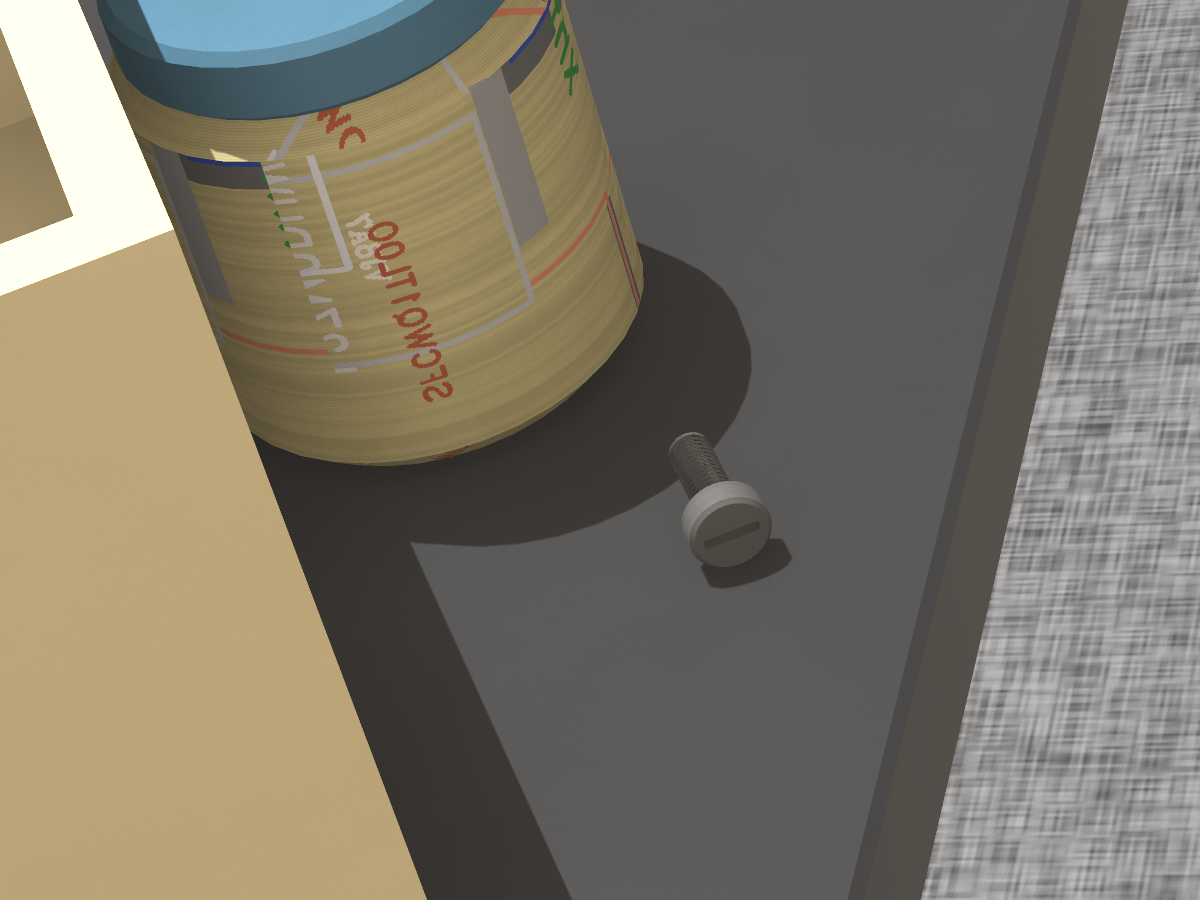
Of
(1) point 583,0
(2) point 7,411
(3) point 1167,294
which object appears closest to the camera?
(2) point 7,411

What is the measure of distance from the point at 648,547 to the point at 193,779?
0.808ft

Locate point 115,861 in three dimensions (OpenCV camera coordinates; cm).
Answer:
(-6.1, 5.2, 56.9)

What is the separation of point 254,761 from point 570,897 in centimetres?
18.0

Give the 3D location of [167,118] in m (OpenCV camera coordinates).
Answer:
(-0.077, -0.059, 0.800)

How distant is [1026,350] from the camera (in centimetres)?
84.8

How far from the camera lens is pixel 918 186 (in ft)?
2.845

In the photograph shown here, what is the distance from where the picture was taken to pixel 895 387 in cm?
82.1

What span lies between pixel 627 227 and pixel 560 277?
30mm

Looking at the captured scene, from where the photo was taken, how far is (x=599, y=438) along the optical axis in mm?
831

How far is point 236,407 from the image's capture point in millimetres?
536

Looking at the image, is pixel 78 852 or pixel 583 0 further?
pixel 583 0

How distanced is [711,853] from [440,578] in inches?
3.77

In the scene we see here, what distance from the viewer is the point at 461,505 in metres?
0.826

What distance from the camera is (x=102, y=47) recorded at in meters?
0.978

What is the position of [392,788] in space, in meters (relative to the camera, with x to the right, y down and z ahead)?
(-0.036, 0.058, 0.771)

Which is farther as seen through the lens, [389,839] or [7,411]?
[389,839]

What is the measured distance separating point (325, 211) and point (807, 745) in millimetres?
130

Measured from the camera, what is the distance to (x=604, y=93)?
91.8cm

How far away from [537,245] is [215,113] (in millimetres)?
65

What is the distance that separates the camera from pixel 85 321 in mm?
523

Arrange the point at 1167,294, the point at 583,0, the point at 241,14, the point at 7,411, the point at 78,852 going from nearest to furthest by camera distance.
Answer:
1. the point at 7,411
2. the point at 78,852
3. the point at 241,14
4. the point at 583,0
5. the point at 1167,294

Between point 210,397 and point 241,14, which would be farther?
point 241,14
